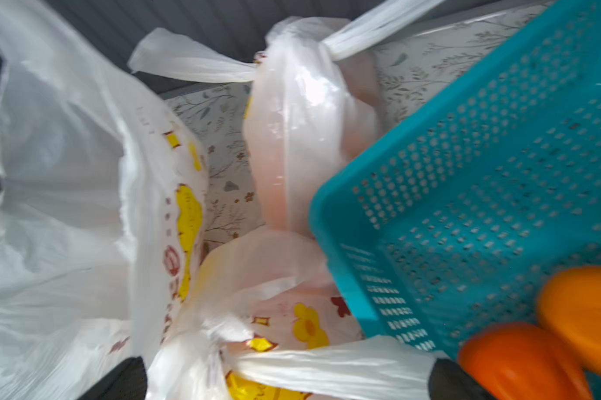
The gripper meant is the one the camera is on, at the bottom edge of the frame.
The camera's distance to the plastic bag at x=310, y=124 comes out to 28.0 cm.
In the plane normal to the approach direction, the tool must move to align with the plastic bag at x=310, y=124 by 1.6 cm right and 3.1 cm up.
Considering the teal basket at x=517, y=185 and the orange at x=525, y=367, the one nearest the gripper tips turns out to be the orange.
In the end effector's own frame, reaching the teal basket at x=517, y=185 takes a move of 22.8 cm right, 2.5 cm down and 21.6 cm forward.
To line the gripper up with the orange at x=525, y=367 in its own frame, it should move 15.7 cm right and 8.9 cm down.
